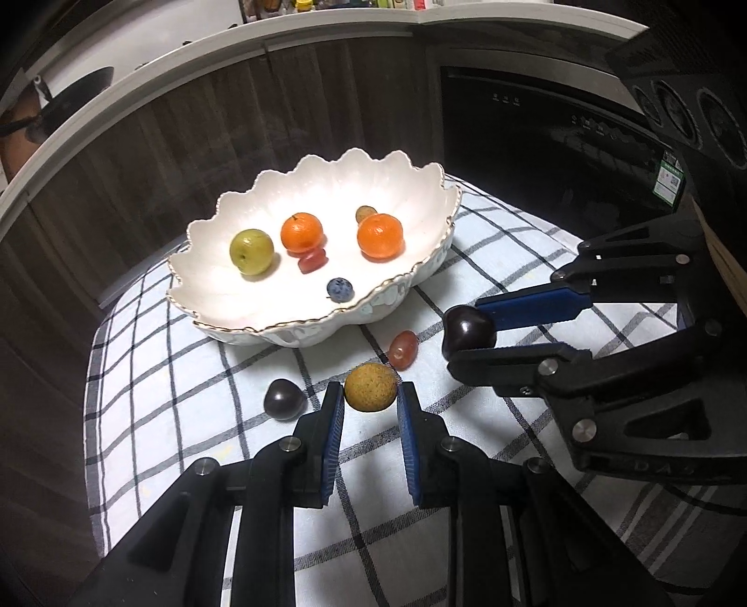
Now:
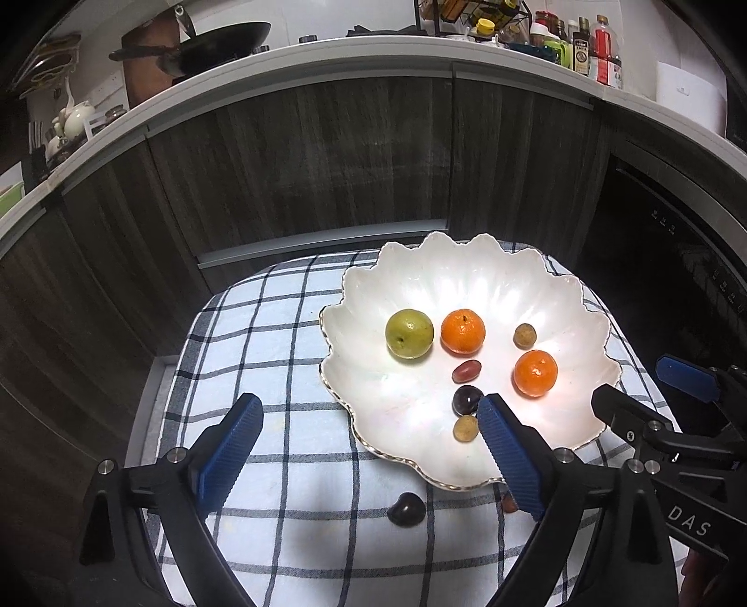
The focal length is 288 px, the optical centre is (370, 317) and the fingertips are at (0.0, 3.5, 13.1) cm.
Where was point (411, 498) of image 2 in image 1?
[283, 385]
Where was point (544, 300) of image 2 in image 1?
[379, 183]
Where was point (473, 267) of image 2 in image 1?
[303, 183]
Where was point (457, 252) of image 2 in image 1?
[287, 179]
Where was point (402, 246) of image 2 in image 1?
[237, 193]
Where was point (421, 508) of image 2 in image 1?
[299, 394]
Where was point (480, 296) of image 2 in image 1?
[317, 201]
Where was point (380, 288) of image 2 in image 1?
[224, 231]
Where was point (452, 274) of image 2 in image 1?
[285, 194]
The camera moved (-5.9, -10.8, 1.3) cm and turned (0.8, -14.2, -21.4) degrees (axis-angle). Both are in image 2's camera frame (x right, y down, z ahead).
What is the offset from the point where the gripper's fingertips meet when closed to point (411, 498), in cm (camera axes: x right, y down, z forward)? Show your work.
In image 1: (283, 385)
Lens distortion: too large to triangulate
Depth by eye ≈ 18.5 cm
Right of the camera ≈ 3.1 cm
Down from the camera ≈ 13.7 cm
From the fingertips = (right, down, depth) - fingertips = (3.1, 13.7, 18.5) - (0.0, 3.5, 13.1) = (3.1, 10.2, 5.4) cm
Between the fingers? no
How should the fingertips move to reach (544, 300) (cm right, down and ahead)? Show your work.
In image 1: (379, 183)
Lens distortion: too large to triangulate
Depth by eye ≈ 29.1 cm
Right of the camera ≈ 20.3 cm
Down from the camera ≈ -2.0 cm
From the fingertips = (right, down, depth) - fingertips = (20.3, -2.0, 29.1) - (0.0, 3.5, 13.1) = (20.3, -5.5, 16.0) cm
Between the fingers? no
